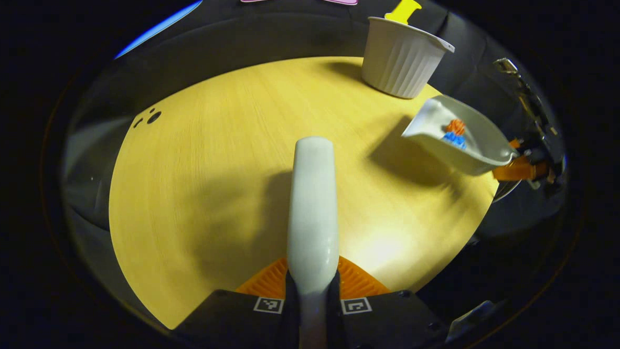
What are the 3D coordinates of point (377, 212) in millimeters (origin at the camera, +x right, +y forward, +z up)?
(80, 183, -50)

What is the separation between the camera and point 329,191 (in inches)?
4.93

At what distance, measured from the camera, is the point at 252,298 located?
0.061 meters

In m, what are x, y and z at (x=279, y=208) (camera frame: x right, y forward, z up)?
(-0.034, 0.182, -0.042)

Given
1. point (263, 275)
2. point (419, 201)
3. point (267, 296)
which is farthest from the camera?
point (419, 201)

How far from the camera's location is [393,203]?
0.619 ft

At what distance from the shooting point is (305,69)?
0.358m

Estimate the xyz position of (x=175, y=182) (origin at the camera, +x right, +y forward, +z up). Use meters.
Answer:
(-0.195, 0.187, -0.011)

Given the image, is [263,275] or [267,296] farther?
[263,275]

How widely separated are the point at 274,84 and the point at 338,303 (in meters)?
0.397

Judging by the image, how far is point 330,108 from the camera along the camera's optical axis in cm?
27.3

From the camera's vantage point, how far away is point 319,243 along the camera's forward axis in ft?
0.335

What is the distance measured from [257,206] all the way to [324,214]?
98 millimetres

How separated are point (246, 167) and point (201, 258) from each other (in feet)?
0.469

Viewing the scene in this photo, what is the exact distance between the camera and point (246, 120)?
244mm

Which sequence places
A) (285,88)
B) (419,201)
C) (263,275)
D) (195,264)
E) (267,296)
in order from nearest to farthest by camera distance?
(267,296) → (263,275) → (195,264) → (419,201) → (285,88)

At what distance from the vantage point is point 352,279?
9.0cm

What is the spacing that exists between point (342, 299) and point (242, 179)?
0.590 feet

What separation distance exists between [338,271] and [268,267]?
5.2 centimetres

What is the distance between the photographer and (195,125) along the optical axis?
0.239 m

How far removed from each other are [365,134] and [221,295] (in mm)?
274

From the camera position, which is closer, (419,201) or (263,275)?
(263,275)

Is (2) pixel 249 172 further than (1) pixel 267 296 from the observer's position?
Yes
